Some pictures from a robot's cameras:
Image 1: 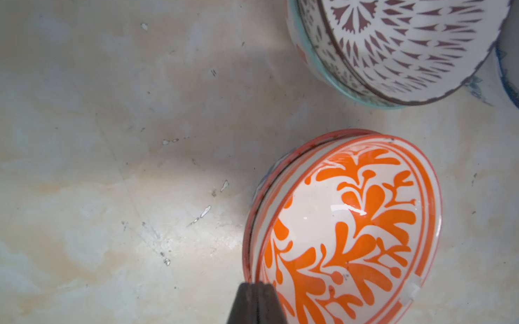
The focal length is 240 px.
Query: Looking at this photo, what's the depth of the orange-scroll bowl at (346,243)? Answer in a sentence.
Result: The orange-scroll bowl at (346,243) sits about 0.161 m away.
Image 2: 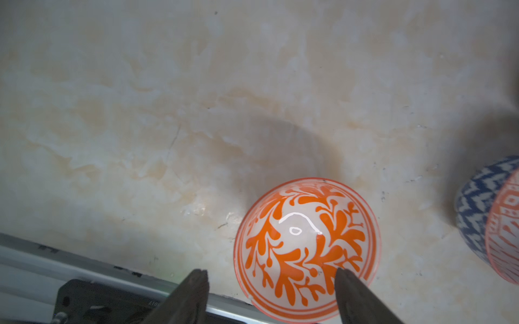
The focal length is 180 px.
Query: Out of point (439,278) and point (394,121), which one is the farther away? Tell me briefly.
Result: point (439,278)
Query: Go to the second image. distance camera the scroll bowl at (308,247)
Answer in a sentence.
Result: I'd estimate 0.180 m.
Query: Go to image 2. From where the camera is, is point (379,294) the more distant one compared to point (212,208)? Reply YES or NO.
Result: YES
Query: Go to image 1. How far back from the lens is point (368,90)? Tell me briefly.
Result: Roughly 0.106 m.
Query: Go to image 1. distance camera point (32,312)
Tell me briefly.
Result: Roughly 0.143 m from the viewpoint.
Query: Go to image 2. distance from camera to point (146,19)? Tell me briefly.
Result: Maybe 0.154 m.
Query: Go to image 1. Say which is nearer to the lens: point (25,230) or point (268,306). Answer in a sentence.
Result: That's point (268,306).
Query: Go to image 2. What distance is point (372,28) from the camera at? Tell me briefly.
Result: Somewhere near 0.169 m.
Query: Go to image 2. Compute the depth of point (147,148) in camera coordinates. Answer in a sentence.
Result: Its depth is about 0.170 m.
